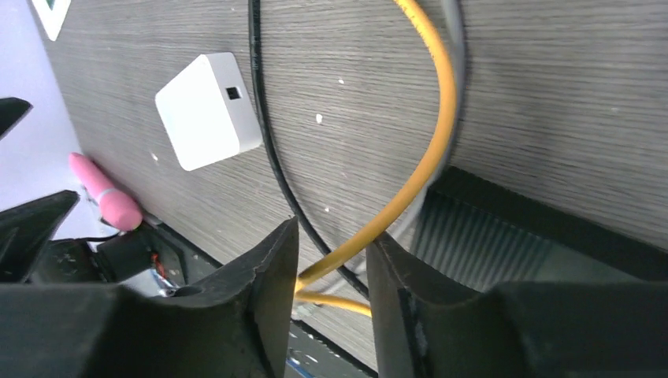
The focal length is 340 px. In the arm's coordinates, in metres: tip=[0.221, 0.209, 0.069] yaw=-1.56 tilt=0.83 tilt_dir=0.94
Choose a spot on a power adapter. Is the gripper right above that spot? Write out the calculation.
Power adapter: at (202, 100)
Where the gripper would land: (398, 189)
Offset right in the image ≈ -0.148 m
Offset up in the image ≈ 0.036 m
Image right, in the arm's axes = (cos(yaw), sin(yaw)) = (cos(-1.56), sin(-1.56)) = (0.011, -1.000)
Image up, in the arm's axes = (-sin(yaw), cos(yaw)) = (1.000, 0.011)
Move = offset right × image right + offset up × image up = -0.148 × (0.011, -1.000) + 0.036 × (1.000, 0.011) = (0.034, 0.148) m
Target = tip + move = (0.221, 0.209) + (0.034, 0.148) = (0.255, 0.357) m
Distance to move = √(0.034² + 0.148²) = 0.152 m
Lined up (within 0.02 m)? 0.152 ≥ 0.02, so no
